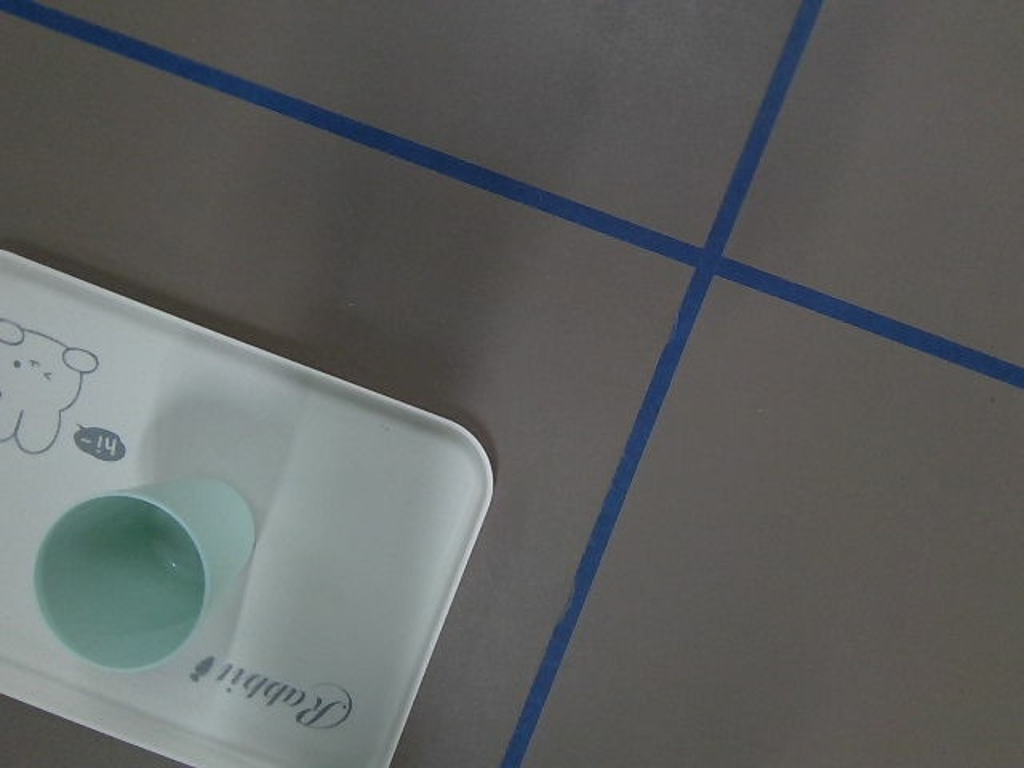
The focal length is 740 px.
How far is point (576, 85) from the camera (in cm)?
37.5
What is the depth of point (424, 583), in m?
0.39
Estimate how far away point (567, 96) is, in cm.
37.5
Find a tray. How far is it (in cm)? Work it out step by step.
Location: (368, 488)
Endpoints: (108, 734), (256, 348)
Size in pixels = √((256 − 108)² + (734 − 348)²) = 413 px
Physical size ≈ 22.6 cm
Depth = focal length × physical size ÷ size in pixels = 740 × 22.6 ÷ 413 = 40.5 cm
